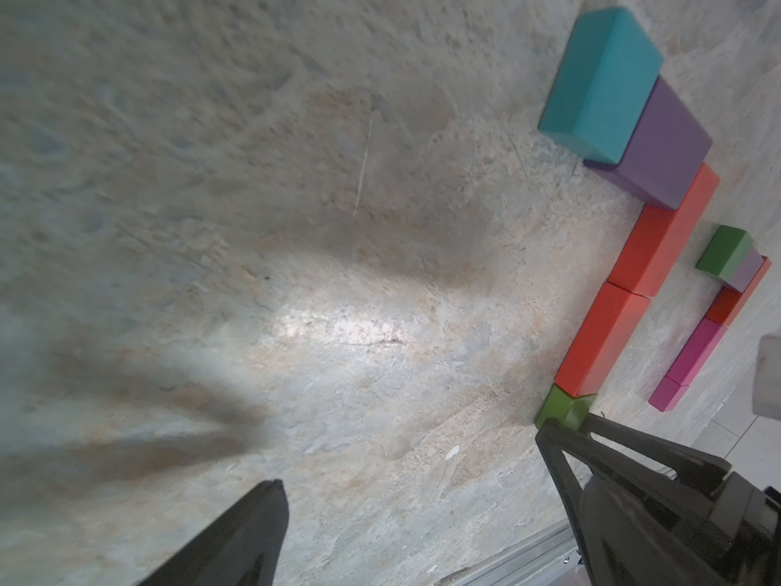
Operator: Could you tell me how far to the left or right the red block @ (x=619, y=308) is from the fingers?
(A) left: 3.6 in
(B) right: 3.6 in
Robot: B
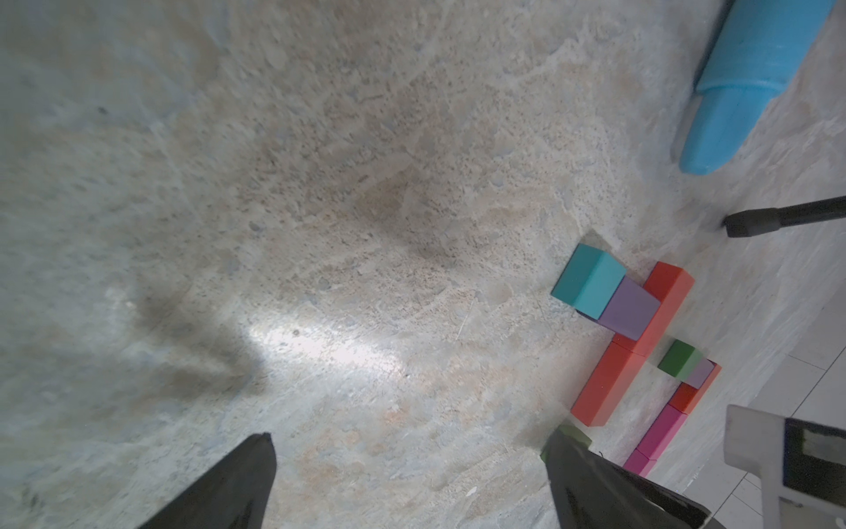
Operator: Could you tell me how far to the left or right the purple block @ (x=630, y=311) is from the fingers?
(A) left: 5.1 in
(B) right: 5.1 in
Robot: B
